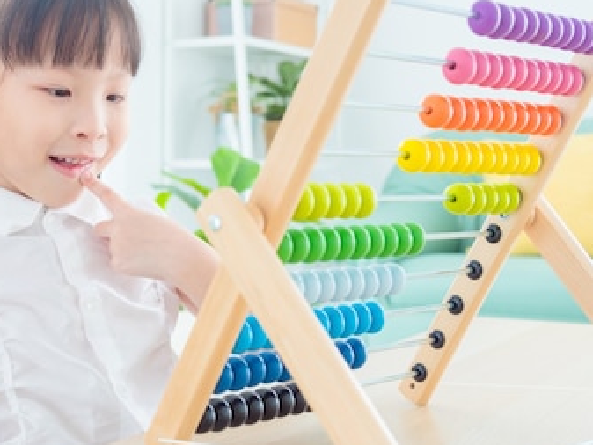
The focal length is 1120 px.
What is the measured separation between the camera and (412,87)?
531cm

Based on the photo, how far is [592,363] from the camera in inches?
55.9

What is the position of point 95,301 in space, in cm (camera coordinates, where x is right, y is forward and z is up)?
(-20, 112, -8)

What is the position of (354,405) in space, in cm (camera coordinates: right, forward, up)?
(4, 70, -11)

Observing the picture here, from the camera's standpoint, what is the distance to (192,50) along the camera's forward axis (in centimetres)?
503

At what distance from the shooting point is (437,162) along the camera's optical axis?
3.41 feet

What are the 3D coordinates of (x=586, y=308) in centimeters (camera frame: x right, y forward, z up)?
(28, 109, -8)

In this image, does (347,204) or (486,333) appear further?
(486,333)

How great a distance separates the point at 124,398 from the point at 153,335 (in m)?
0.09

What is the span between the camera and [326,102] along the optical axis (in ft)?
2.39

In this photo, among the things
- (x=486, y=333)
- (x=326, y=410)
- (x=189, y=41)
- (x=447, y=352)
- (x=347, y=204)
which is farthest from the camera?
(x=189, y=41)

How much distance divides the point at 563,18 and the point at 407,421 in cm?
40

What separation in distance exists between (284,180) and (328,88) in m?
0.07

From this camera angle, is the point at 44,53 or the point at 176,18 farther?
the point at 176,18

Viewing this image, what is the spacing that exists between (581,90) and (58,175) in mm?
516

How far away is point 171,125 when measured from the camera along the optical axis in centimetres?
484

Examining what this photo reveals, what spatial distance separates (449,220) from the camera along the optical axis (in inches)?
162

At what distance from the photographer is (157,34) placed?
4867 mm

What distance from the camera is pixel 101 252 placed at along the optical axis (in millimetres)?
1166

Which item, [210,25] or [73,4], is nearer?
[73,4]

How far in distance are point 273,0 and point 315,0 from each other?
0.65 metres

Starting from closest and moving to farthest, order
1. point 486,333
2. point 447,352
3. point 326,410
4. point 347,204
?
1. point 326,410
2. point 347,204
3. point 447,352
4. point 486,333

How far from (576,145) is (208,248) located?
3.15 metres
